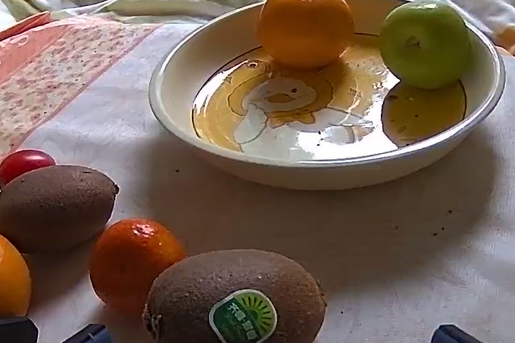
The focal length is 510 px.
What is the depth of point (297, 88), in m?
0.31
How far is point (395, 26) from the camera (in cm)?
26.9
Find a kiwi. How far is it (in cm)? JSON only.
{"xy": [233, 318], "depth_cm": 15.6}
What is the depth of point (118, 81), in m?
0.36
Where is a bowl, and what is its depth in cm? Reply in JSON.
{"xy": [342, 124], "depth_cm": 27.3}
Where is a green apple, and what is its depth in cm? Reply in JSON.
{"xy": [426, 44], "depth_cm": 26.1}
